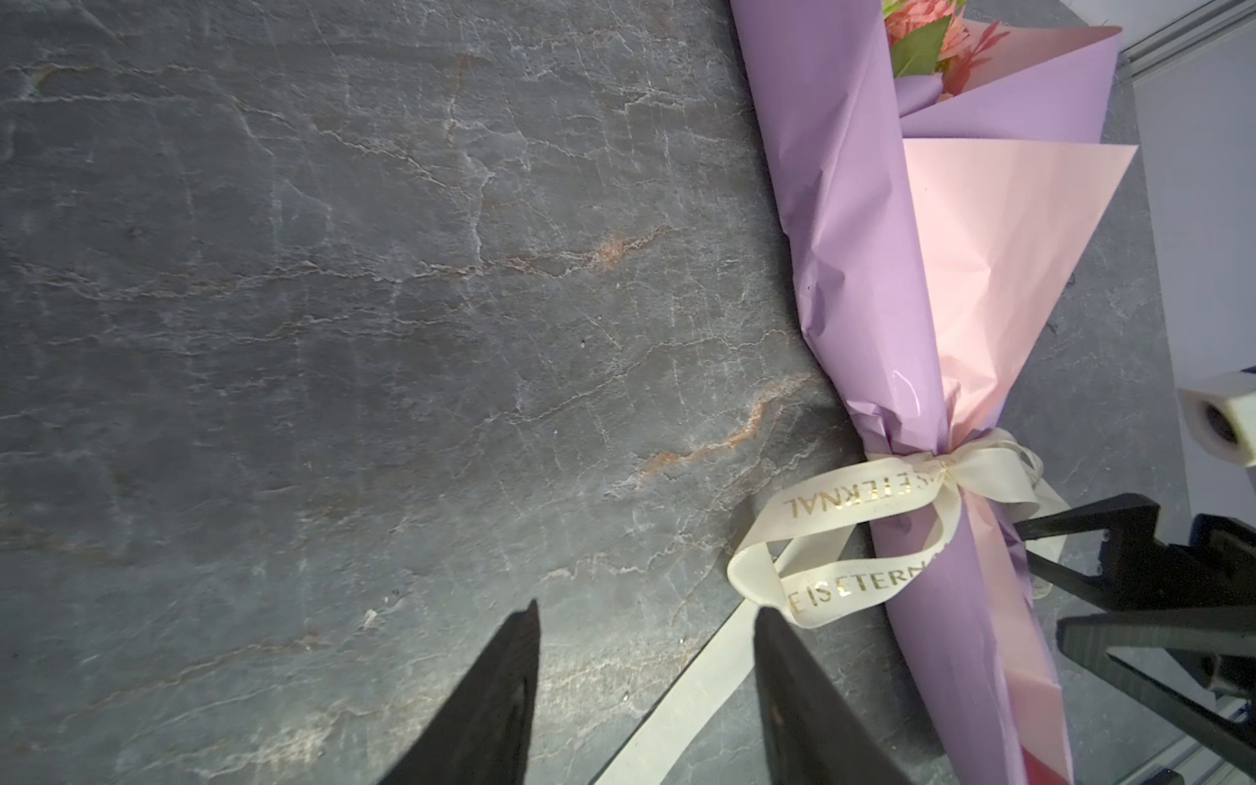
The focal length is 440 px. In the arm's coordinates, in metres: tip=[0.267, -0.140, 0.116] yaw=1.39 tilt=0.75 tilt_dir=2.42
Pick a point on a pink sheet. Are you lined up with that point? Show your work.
Pink sheet: at (999, 224)
Where the gripper would land if it went straight down: (525, 554)
Offset right in the picture ≈ 0.228 m
Offset up in the picture ≈ 0.150 m
Picture right, in the arm's axes = (cos(yaw), sin(yaw)) = (cos(1.39), sin(1.39)) = (0.180, 0.984)
Picture up, in the arm's axes = (-sin(yaw), cos(yaw)) = (-0.984, 0.180)
Move = offset right · picture right + offset up · picture up = 0.228 · (0.180, 0.984) + 0.150 · (-0.984, 0.180) = (-0.107, 0.251) m
New position = tip + move = (0.267, -0.140) + (-0.107, 0.251) = (0.160, 0.111) m
Distance to move = √((-0.107)² + 0.251²) = 0.273 m
Lined up (within 0.02 m)? 0.273 ≥ 0.02, so no
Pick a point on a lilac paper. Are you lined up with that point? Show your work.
Lilac paper: at (842, 203)
Where the gripper would land if it went straight down: (525, 554)
Offset right in the picture ≈ 0.135 m
Offset up in the picture ≈ 0.151 m
Picture right, in the arm's axes = (cos(yaw), sin(yaw)) = (cos(1.39), sin(1.39)) = (0.180, 0.984)
Picture up, in the arm's axes = (-sin(yaw), cos(yaw)) = (-0.984, 0.180)
Move = offset right · picture right + offset up · picture up = 0.135 · (0.180, 0.984) + 0.151 · (-0.984, 0.180) = (-0.124, 0.160) m
New position = tip + move = (0.267, -0.140) + (-0.124, 0.160) = (0.143, 0.020) m
Distance to move = √((-0.124)² + 0.160²) = 0.202 m
Lined up (within 0.02 m)? 0.202 ≥ 0.02, so no
